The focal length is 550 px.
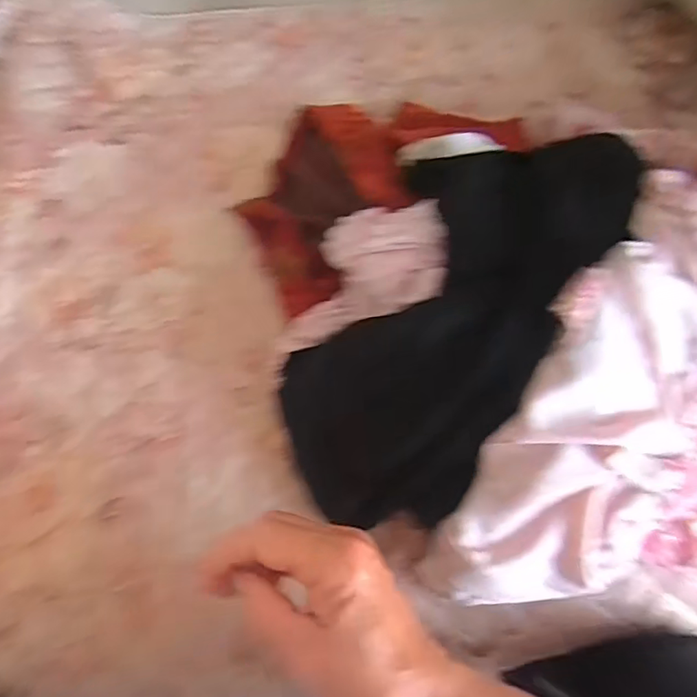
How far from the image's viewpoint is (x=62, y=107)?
22.55 inches

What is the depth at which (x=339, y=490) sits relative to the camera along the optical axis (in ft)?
1.21

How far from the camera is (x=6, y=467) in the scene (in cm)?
40.9

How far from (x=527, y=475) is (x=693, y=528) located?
0.15 metres

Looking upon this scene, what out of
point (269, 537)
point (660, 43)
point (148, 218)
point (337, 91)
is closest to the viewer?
point (269, 537)

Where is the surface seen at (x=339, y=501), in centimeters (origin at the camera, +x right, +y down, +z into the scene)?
(-0.6, 10.2, 36.6)

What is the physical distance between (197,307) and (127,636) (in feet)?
0.80

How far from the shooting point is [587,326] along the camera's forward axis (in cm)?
32.2

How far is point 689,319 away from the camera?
347mm

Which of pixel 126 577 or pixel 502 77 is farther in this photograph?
pixel 502 77

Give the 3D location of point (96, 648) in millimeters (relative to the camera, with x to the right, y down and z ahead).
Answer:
(-165, 196, 359)

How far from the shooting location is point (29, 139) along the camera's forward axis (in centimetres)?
54.3

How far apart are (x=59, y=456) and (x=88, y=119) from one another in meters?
0.36

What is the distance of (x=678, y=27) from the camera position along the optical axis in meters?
0.65

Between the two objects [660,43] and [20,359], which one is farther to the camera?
[660,43]

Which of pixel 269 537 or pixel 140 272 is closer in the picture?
pixel 269 537

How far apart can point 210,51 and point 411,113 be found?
24.8cm

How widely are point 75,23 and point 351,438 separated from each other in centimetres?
58.6

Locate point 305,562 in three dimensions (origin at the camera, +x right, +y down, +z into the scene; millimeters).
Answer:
(-19, 97, 247)

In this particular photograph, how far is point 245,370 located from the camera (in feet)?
1.40

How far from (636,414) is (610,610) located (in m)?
0.15

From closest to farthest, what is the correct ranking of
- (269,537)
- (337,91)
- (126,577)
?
(269,537)
(126,577)
(337,91)

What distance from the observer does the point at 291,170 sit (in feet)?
1.69
